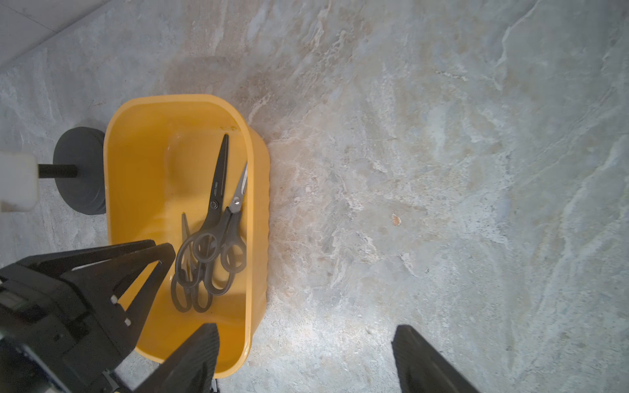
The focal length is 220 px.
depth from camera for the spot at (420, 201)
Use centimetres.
Roughly 21.3 cm

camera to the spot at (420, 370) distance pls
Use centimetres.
Roughly 7.3 cm

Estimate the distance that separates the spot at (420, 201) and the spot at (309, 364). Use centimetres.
Roughly 21.4 cm

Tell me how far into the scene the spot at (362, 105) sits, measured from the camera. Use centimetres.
Roughly 21.8 cm

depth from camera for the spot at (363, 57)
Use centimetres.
Roughly 21.3 cm

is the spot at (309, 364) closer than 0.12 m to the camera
No

